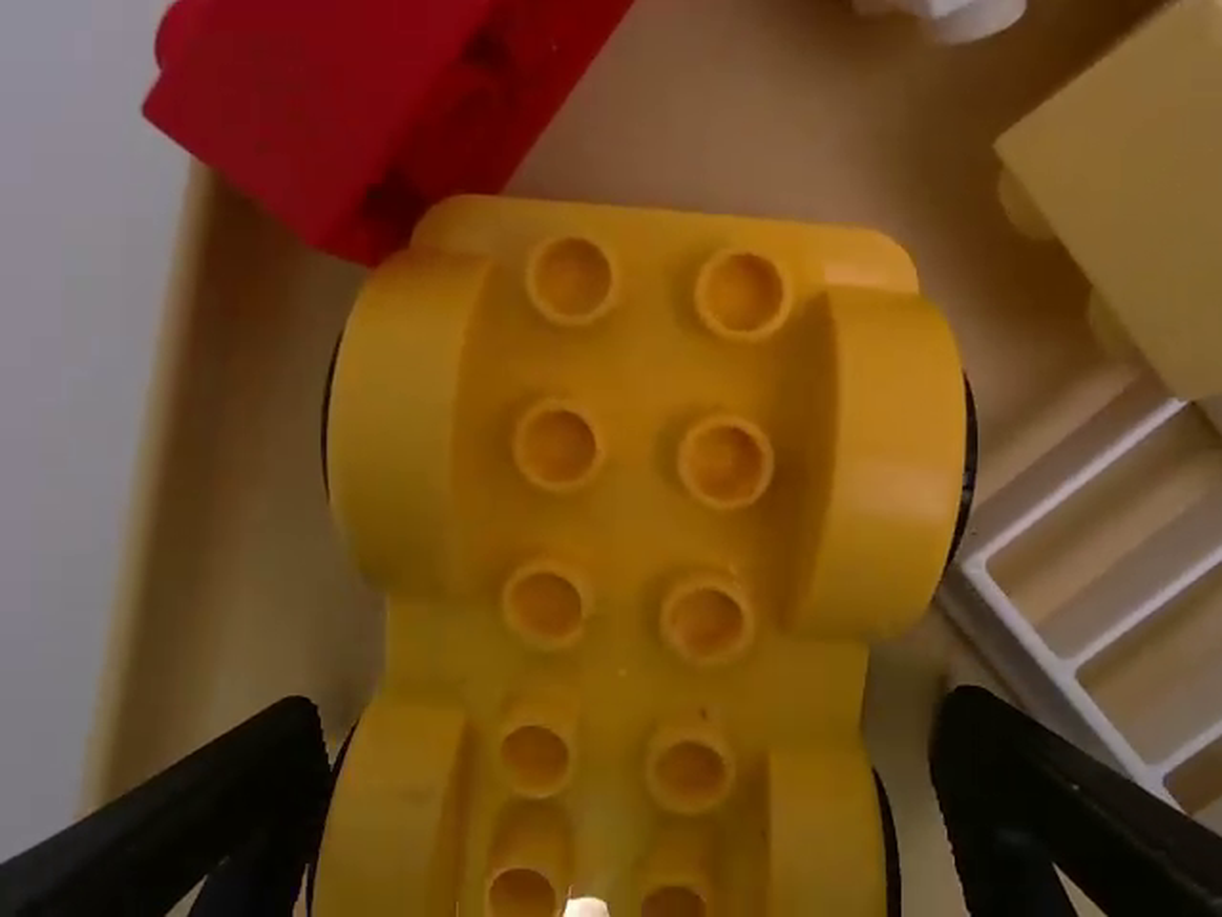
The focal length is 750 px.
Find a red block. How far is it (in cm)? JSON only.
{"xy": [354, 113], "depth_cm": 6.3}
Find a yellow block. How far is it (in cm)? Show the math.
Position in the image: (646, 447)
Endpoints: (351, 547), (932, 589)
Size in the image = sqrt((932 - 351)^2 + (589 - 547)^2) = 583 px
True size ≈ 5.5 cm
Depth = focal length * true size / size in the image = 750 * 5.5 / 583 = 7.1 cm
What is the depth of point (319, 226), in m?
0.065
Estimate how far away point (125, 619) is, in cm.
9.8
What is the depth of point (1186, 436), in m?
0.089
